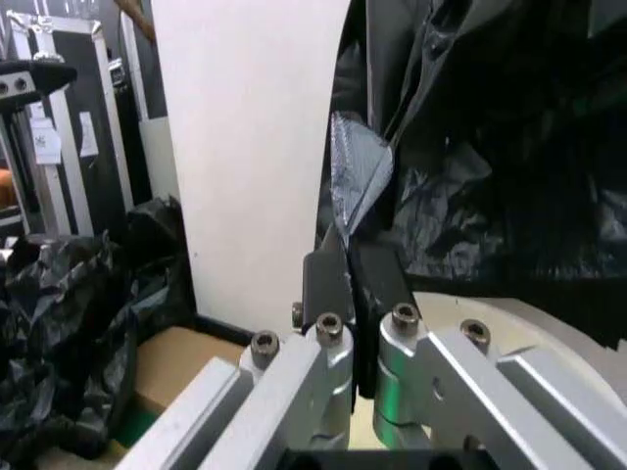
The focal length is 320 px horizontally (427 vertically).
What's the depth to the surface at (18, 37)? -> 91.5 centimeters
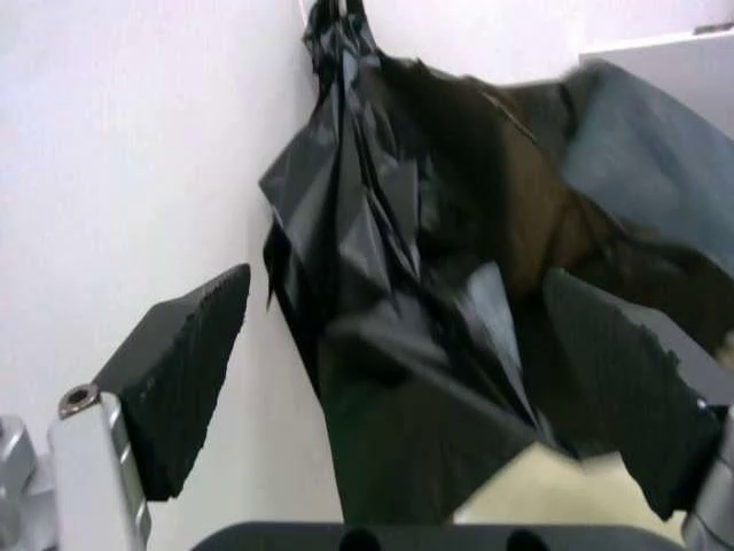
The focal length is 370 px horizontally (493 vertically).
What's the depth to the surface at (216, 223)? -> 36.2 centimeters
